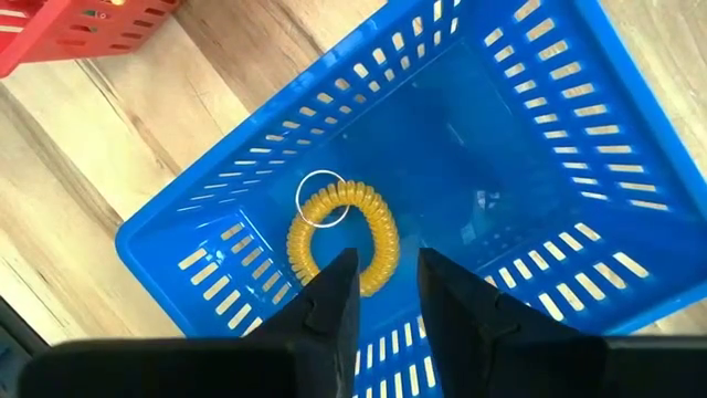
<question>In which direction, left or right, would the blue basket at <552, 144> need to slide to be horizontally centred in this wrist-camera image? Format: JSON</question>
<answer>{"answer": "left"}</answer>
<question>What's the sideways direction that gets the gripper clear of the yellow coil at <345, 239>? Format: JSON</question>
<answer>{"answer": "right"}</answer>
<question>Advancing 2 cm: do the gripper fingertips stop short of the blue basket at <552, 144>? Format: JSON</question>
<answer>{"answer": true}</answer>
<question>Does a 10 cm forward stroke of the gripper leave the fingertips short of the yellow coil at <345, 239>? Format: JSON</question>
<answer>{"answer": false}</answer>
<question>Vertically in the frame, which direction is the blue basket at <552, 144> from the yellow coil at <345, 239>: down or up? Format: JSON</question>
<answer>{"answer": "up"}</answer>
